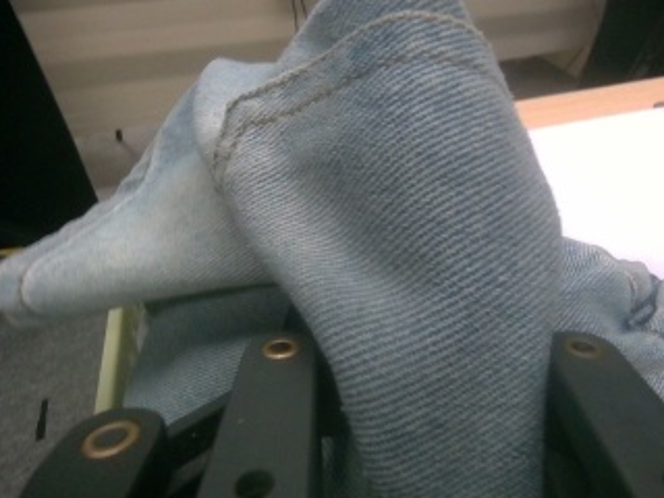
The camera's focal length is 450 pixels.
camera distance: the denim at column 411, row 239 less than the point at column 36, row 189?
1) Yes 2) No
1
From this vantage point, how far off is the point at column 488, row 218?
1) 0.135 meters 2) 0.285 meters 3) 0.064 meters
3
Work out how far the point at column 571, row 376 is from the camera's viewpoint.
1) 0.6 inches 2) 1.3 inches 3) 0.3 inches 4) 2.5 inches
4
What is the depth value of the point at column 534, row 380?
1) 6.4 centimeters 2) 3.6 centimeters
1
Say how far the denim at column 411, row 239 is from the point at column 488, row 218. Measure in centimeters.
1.2 centimeters
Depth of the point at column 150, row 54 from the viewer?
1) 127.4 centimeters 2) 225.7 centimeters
1
